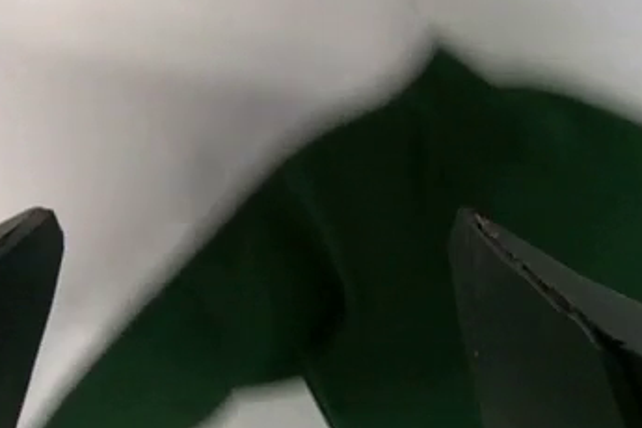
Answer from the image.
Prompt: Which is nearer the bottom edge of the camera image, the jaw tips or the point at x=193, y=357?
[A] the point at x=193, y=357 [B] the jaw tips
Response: A

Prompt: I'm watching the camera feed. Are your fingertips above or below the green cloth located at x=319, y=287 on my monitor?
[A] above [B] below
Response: A

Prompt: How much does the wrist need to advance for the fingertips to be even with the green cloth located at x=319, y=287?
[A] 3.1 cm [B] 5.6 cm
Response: A

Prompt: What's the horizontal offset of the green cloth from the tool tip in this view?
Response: 1.7 cm right

